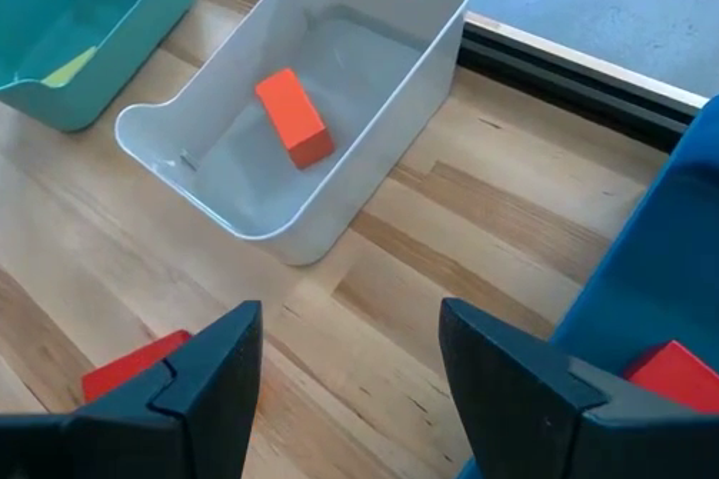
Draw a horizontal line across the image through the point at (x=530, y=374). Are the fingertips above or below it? above
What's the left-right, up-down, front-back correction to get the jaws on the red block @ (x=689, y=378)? 0.160 metres right / 0.076 metres down / 0.076 metres forward
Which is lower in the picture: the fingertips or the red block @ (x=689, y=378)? the red block @ (x=689, y=378)
